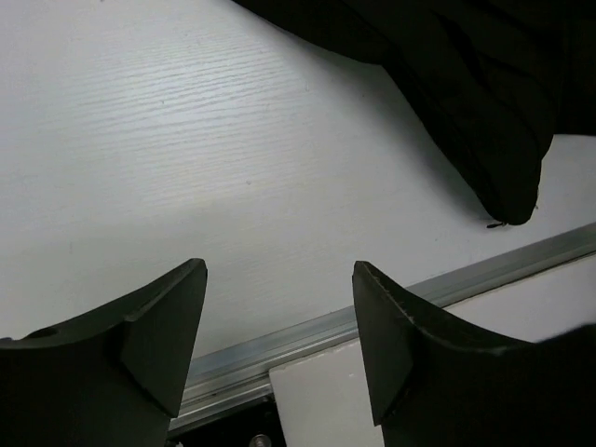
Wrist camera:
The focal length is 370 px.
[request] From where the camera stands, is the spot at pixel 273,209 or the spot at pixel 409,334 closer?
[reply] spot at pixel 409,334
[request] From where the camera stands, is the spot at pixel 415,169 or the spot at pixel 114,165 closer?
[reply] spot at pixel 114,165
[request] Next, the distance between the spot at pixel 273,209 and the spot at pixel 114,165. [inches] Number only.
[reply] 5.1
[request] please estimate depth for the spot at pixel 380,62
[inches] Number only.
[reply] 12.6
